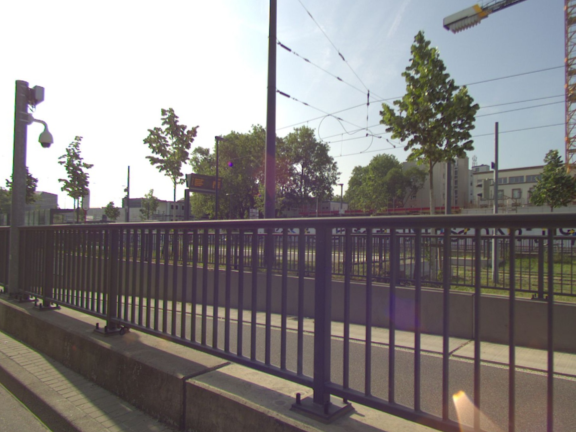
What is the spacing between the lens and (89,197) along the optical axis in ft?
82.6

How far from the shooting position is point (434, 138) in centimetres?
842

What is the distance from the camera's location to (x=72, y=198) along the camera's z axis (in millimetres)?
22015

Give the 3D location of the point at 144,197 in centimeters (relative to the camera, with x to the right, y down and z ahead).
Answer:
(-1690, -212, 4713)

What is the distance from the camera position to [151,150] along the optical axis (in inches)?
625

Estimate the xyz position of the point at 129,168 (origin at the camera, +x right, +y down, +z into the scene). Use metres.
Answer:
(-20.16, -5.86, 50.86)

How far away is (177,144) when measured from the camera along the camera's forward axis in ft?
51.3

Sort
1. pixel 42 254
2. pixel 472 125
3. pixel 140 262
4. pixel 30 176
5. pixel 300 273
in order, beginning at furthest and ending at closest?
pixel 30 176 → pixel 140 262 → pixel 300 273 → pixel 472 125 → pixel 42 254

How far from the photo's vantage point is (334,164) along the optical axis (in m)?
75.4

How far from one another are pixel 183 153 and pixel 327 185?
56.2m

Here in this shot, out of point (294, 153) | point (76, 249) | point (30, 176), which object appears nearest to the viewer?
point (76, 249)

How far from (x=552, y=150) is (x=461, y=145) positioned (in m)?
15.7

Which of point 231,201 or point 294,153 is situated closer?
point 231,201

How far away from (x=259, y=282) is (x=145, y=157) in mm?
7733

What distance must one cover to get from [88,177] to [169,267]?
13557 millimetres

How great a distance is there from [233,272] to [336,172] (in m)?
63.0

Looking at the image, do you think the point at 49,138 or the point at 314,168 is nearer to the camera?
the point at 49,138

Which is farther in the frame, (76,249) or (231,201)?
(231,201)

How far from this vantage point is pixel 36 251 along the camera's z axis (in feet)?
16.5

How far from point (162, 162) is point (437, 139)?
1063 centimetres

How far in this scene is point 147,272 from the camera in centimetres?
1388

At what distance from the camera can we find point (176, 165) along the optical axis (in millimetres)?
16588

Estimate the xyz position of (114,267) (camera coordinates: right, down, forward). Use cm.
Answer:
(-673, 196, 1552)
